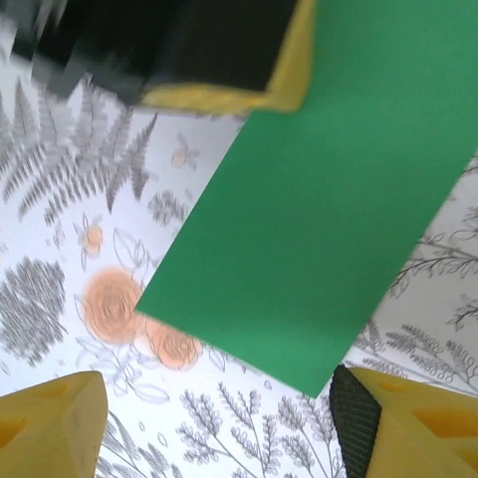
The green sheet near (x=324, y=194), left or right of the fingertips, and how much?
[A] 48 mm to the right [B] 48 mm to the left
A

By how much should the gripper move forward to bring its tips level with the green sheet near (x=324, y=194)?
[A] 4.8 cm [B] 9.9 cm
B

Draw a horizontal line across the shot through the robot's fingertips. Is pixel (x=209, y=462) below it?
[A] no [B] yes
B

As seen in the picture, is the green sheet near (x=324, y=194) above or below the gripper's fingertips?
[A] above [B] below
A

